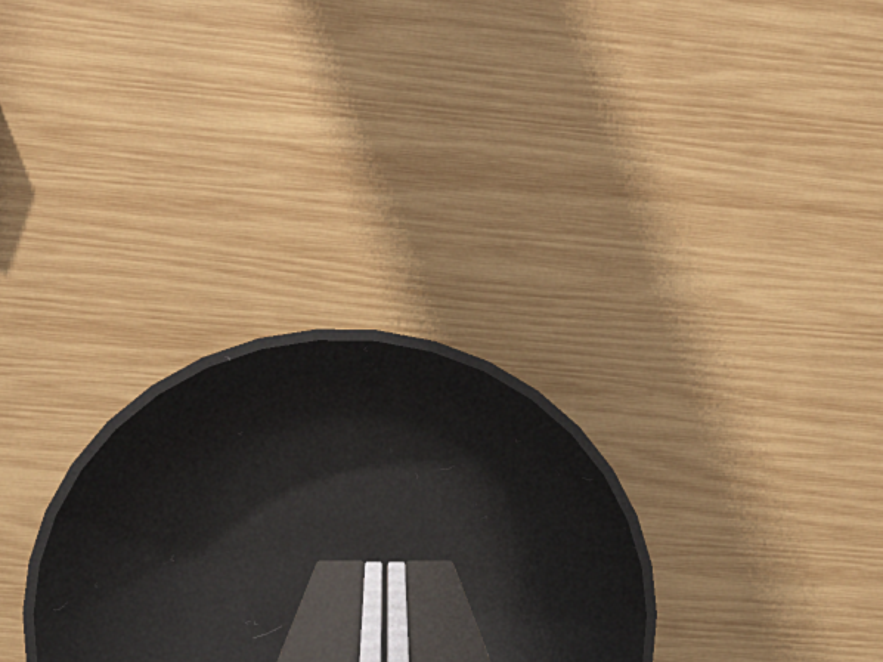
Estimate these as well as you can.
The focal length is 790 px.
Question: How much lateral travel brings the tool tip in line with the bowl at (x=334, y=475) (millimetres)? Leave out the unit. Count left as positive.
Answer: 18

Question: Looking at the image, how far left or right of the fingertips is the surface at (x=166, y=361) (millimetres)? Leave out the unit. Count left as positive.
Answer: 71

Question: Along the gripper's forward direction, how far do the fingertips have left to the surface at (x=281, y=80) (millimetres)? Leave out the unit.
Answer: 161

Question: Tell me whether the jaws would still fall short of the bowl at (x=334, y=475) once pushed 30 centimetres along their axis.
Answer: no

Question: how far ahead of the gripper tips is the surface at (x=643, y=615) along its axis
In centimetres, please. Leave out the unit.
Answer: 11.0

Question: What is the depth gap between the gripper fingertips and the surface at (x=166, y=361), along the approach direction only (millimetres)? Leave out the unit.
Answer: 158

